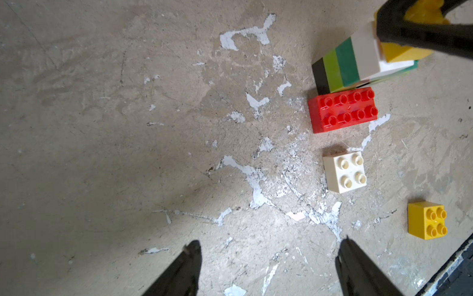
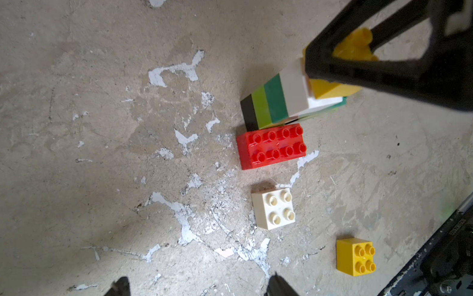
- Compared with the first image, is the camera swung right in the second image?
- Yes
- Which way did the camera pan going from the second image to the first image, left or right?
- Left
